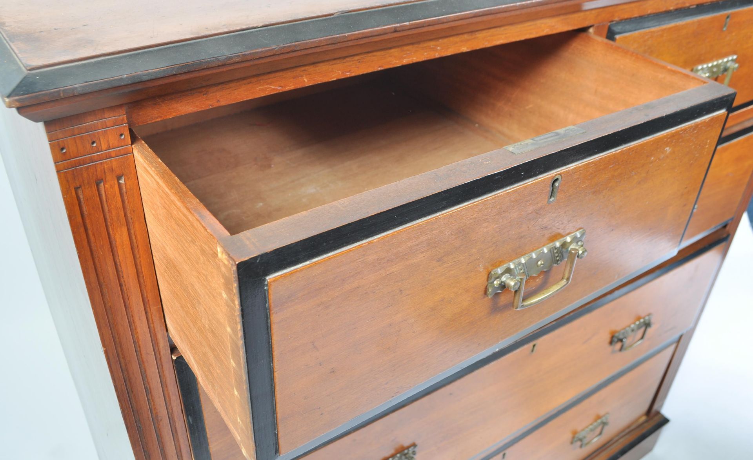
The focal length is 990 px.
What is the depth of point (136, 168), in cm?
84.3
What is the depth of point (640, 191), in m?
0.965
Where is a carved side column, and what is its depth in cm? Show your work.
Position in the image: (120, 277)
Edge pixels: (84, 114), (162, 458)
Size in the image = √((162 − 84)² + (458 − 114)²) = 353 px
True size ≈ 31.2 cm
Depth = focal length × true size / size in the image = 990 × 31.2 / 353 = 87.5 cm
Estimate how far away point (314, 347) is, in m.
0.789
